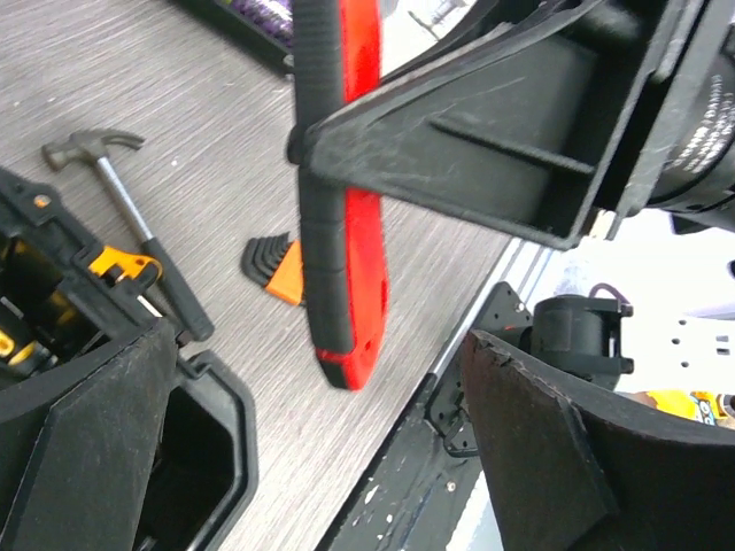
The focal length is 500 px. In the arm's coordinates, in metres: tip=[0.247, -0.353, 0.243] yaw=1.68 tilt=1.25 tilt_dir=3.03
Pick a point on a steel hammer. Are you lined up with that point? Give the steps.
Steel hammer: pixel (175, 282)
Where the gripper would land if lowered straight down: (135, 391)
Error right in the picture ≈ 0.016 m
Error up in the picture ≈ 0.076 m
Picture right, in the arm's axes = (cos(yaw), sin(yaw)) = (cos(1.68), sin(1.68)) = (-0.109, 0.994)
Picture up, in the arm's axes = (-sin(yaw), cos(yaw)) = (-0.994, -0.109)
Move = error right × picture right + error up × picture up = 0.016 × (-0.109, 0.994) + 0.076 × (-0.994, -0.109) = (-0.077, 0.008) m
Target = tip + move = (0.247, -0.353) + (-0.077, 0.008) = (0.170, -0.345) m
Distance to move = √((-0.077)² + 0.008²) = 0.077 m
Lined up (within 0.02 m)? 0.077 ≥ 0.02, so no
